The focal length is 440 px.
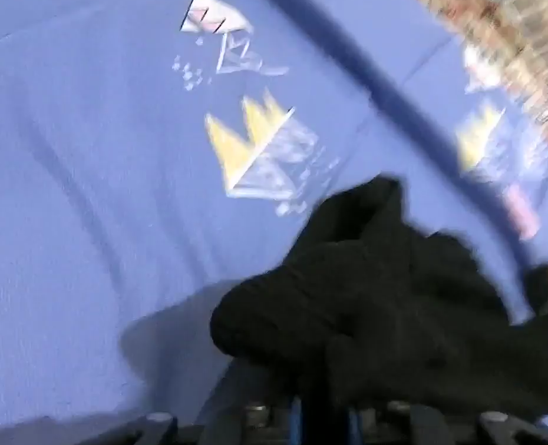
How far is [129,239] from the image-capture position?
0.721 ft

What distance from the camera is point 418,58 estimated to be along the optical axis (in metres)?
0.525

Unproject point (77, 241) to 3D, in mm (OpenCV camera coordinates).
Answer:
(-97, 7, 202)

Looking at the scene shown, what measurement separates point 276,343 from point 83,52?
9.44 inches

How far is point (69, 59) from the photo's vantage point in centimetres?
25.5

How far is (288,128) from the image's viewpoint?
1.173 ft

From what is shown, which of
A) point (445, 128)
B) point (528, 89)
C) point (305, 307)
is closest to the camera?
point (305, 307)

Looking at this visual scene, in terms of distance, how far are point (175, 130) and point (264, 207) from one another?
79mm

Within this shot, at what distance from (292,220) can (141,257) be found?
0.390ft

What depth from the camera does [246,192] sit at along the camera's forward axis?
28.9 centimetres

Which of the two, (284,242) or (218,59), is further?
(218,59)

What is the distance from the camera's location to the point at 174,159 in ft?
0.868

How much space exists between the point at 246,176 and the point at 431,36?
413 millimetres

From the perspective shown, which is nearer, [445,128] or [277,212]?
[277,212]

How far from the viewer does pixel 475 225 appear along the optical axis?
20.30 inches

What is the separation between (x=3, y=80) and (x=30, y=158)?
63mm

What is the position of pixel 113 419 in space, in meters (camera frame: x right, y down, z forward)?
(-0.072, 0.082, 0.168)

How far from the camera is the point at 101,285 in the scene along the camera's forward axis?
19.8 centimetres

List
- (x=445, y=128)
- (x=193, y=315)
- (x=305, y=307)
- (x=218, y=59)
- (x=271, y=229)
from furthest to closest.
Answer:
(x=445, y=128)
(x=218, y=59)
(x=271, y=229)
(x=193, y=315)
(x=305, y=307)

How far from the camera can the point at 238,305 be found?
0.496ft

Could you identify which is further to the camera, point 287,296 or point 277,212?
point 277,212

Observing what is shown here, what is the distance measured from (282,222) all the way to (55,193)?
0.150m

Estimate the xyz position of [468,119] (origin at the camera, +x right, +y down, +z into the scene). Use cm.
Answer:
(25.2, -14.4, 52.9)
